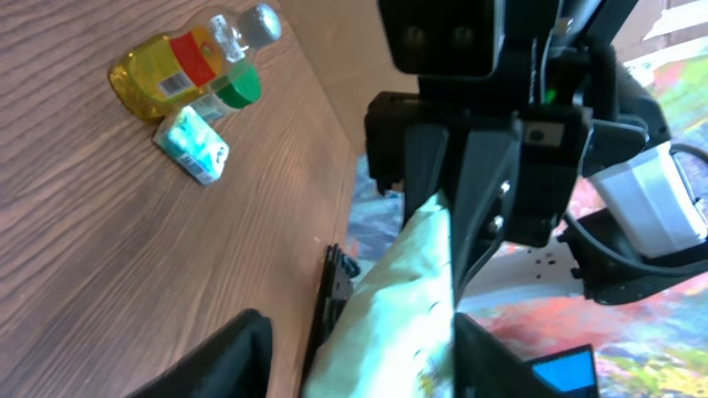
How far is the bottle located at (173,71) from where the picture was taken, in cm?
31.4 cm.
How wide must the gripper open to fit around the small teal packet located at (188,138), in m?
0.050 m.
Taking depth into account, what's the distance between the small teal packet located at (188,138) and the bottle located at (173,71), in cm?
7.2 cm.
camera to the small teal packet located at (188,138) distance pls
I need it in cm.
36.4 cm.
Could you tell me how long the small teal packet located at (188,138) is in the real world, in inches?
3.0 in.
